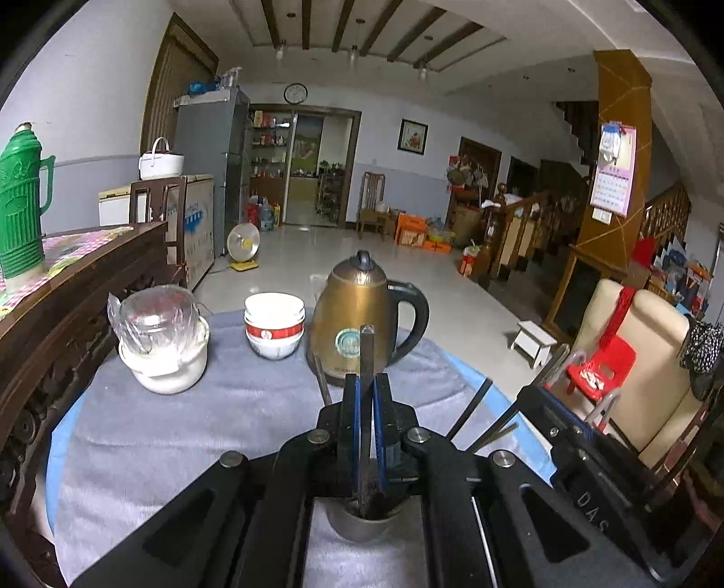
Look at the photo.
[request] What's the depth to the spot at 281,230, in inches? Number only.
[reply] 157.9
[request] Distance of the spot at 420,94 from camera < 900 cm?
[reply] Yes
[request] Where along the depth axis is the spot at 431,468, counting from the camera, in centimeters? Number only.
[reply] 6.5
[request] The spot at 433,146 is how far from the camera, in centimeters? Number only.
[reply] 407.9
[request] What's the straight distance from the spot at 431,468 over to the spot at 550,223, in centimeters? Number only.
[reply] 377.5
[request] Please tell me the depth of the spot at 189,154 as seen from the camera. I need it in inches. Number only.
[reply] 80.1
